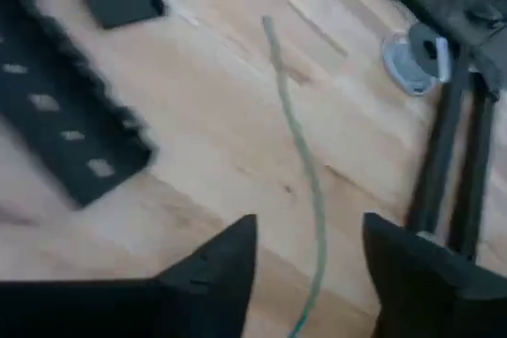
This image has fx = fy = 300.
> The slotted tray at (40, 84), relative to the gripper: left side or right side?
left
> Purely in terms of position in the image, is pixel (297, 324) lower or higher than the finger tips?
lower
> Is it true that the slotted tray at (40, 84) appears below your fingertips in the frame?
no
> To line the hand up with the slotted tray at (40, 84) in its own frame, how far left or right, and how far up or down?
left by 0.156 metres, up by 0.040 metres
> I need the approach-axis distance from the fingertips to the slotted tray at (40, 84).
around 0.092 metres
